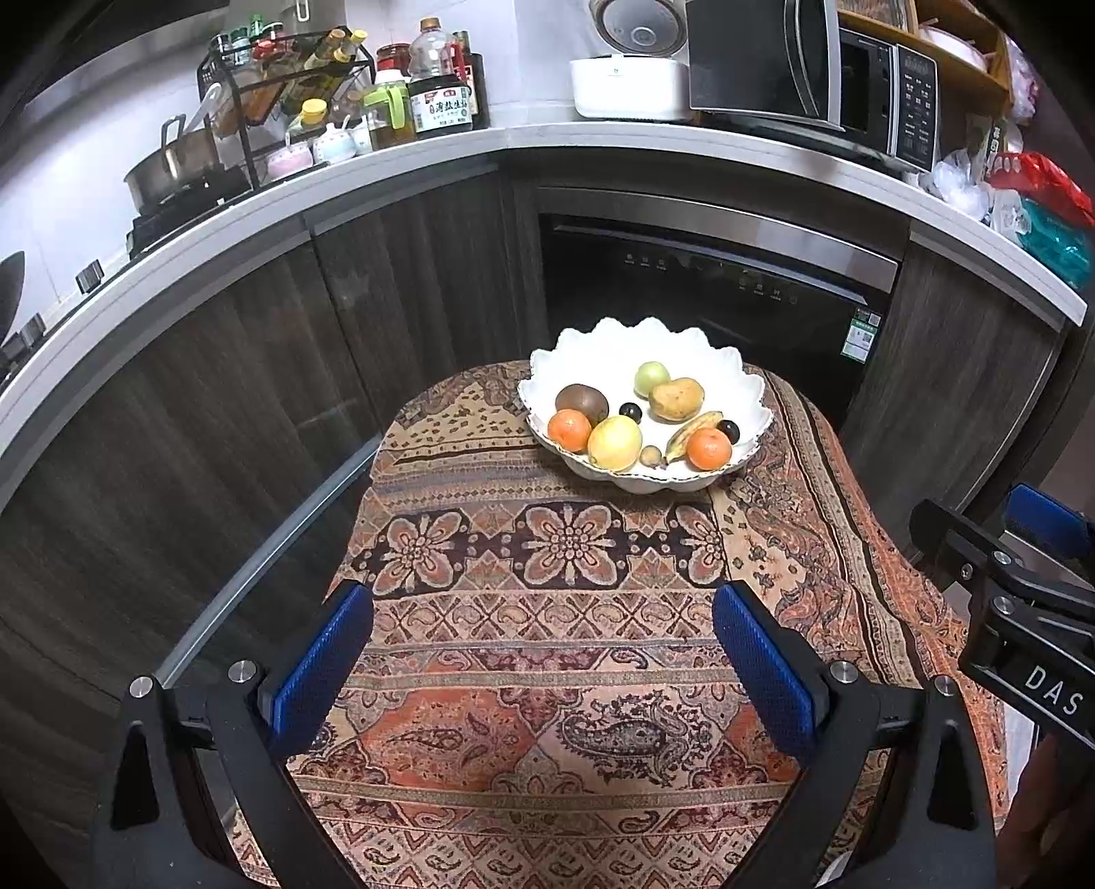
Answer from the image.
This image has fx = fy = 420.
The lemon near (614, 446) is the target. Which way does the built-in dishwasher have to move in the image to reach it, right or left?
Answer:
Left
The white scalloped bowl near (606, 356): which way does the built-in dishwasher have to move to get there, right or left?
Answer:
Left
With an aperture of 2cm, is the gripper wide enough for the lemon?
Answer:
No
